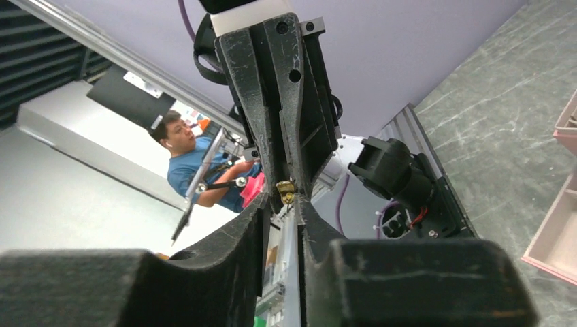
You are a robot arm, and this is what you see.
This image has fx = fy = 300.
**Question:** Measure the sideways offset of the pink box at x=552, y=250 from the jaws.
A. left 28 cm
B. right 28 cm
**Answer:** B. right 28 cm

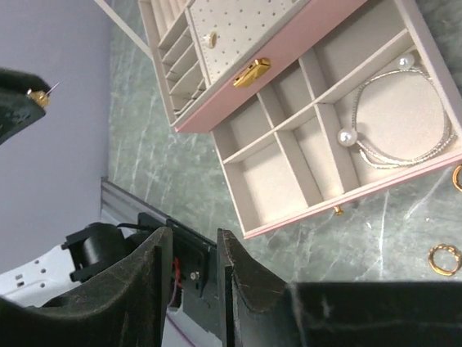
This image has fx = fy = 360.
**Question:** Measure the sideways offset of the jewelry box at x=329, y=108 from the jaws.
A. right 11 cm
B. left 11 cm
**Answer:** A. right 11 cm

